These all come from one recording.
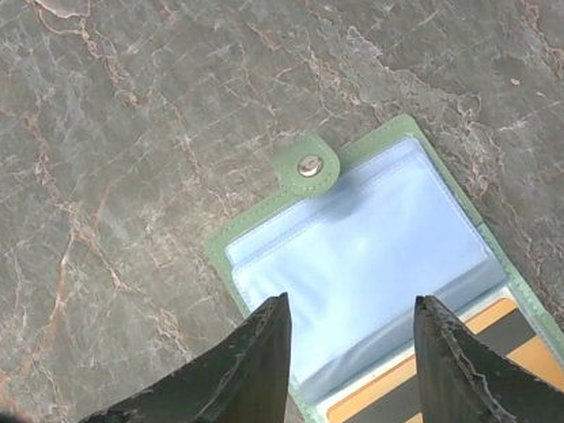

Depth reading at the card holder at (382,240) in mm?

233

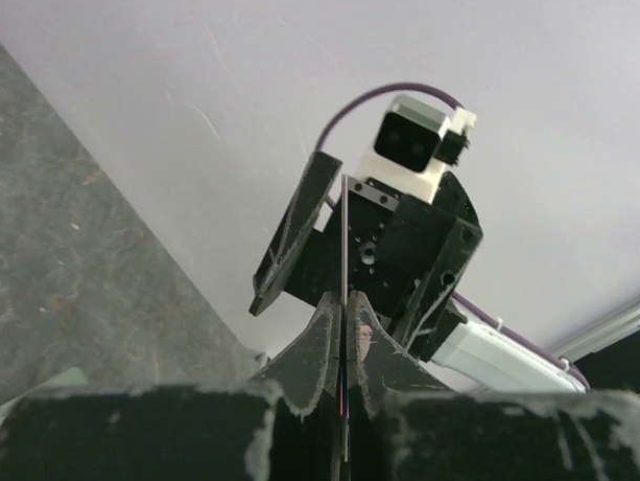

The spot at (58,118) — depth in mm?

668

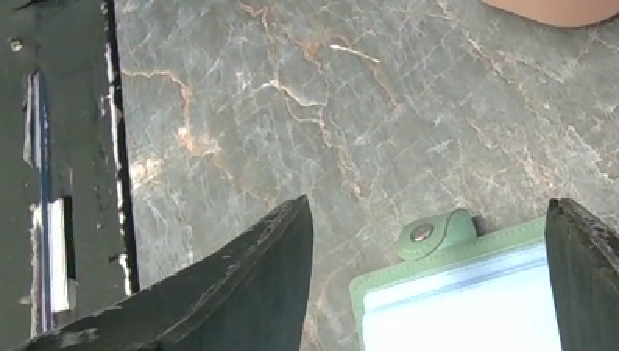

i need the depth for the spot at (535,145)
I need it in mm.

279

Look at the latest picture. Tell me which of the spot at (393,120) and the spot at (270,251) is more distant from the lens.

spot at (393,120)

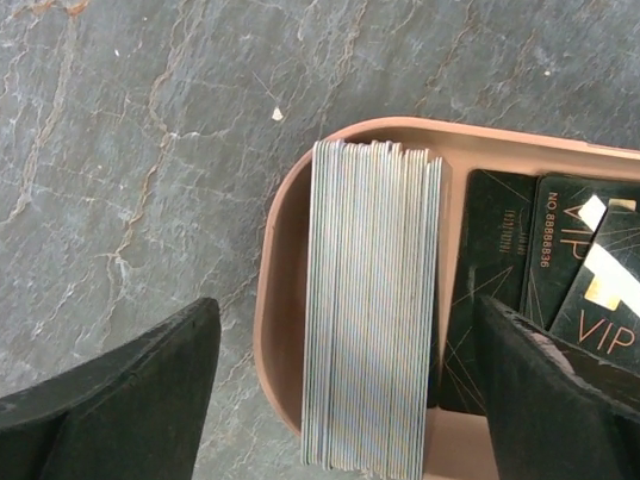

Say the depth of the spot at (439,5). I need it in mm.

175

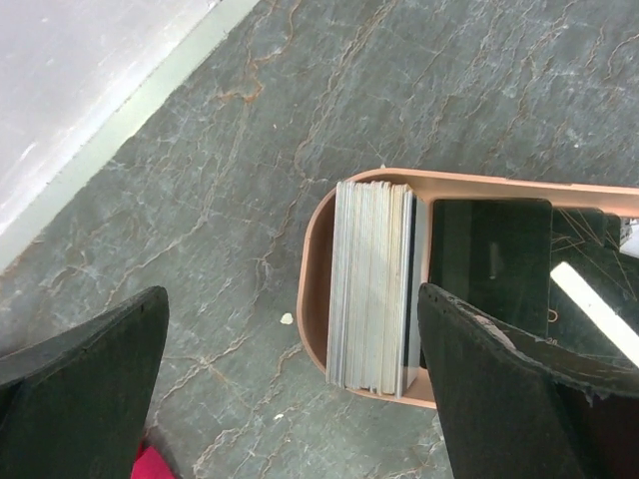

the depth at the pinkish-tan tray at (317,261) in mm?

204

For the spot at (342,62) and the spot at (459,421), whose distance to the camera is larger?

spot at (342,62)

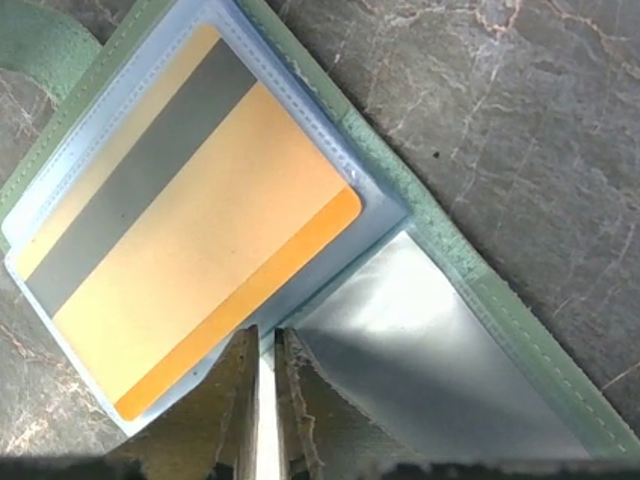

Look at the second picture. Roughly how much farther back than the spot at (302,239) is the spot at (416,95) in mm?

401

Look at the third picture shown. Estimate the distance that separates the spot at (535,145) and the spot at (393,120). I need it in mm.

73

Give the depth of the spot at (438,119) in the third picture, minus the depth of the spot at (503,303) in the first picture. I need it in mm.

92

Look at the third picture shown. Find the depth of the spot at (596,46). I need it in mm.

273

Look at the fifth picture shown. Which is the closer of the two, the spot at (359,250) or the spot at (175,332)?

spot at (359,250)

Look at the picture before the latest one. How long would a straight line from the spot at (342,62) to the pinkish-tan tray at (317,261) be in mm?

117

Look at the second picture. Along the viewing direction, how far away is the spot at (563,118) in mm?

679

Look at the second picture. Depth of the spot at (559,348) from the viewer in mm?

788

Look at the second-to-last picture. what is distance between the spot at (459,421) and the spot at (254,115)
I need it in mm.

196

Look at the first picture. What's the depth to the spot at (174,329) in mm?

255

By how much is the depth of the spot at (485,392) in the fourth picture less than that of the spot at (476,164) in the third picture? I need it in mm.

165

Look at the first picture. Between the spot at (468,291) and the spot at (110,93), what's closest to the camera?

spot at (468,291)

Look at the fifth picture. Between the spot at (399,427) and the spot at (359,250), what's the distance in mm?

110

